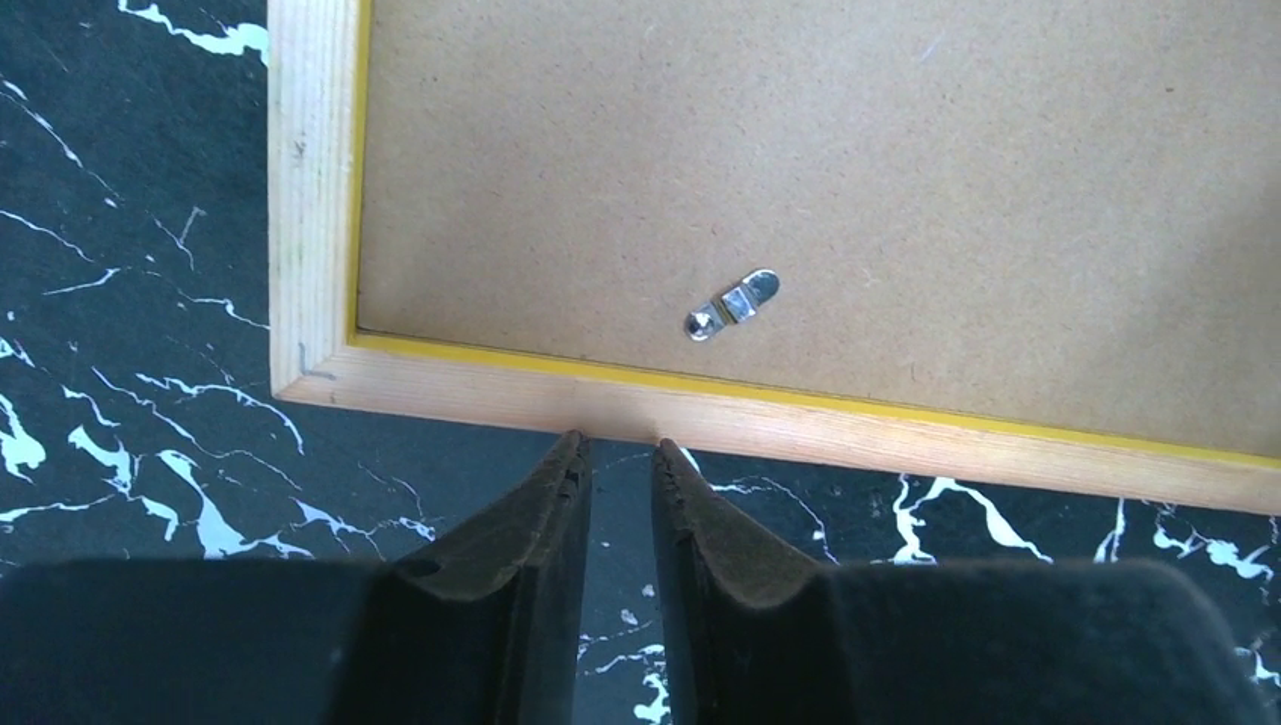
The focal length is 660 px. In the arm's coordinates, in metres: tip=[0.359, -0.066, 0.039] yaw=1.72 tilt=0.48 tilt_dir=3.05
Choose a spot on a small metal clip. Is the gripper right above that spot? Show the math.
Small metal clip: at (736, 305)
Where the gripper would land: (616, 440)
Gap right in the image ≈ 0.028 m
Gap up in the image ≈ 0.030 m
Image right, in the arm's axes = (cos(yaw), sin(yaw)) = (cos(1.72), sin(1.72)) = (-0.149, 0.989)
Image up, in the arm's axes = (-sin(yaw), cos(yaw)) = (-0.989, -0.149)
Move = gap right × image right + gap up × image up = 0.028 × (-0.149, 0.989) + 0.030 × (-0.989, -0.149) = (-0.034, 0.023) m
Goal = tip + move = (0.359, -0.066) + (-0.034, 0.023) = (0.325, -0.043) m
Distance to move = √((-0.034)² + 0.023²) = 0.041 m
Lined up (within 0.02 m)? 0.041 ≥ 0.02, so no
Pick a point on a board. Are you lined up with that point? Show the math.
Board: at (990, 165)
Where the gripper would land: (616, 440)
Gap right in the image ≈ 0.084 m
Gap up in the image ≈ 0.060 m
Image right, in the arm's axes = (cos(yaw), sin(yaw)) = (cos(1.72), sin(1.72)) = (-0.149, 0.989)
Image up, in the arm's axes = (-sin(yaw), cos(yaw)) = (-0.989, -0.149)
Move = gap right × image right + gap up × image up = 0.084 × (-0.149, 0.989) + 0.060 × (-0.989, -0.149) = (-0.072, 0.074) m
Goal = tip + move = (0.359, -0.066) + (-0.072, 0.074) = (0.287, 0.008) m
Distance to move = √((-0.072)² + 0.074²) = 0.103 m
Lined up (within 0.02 m)? 0.103 ≥ 0.02, so no
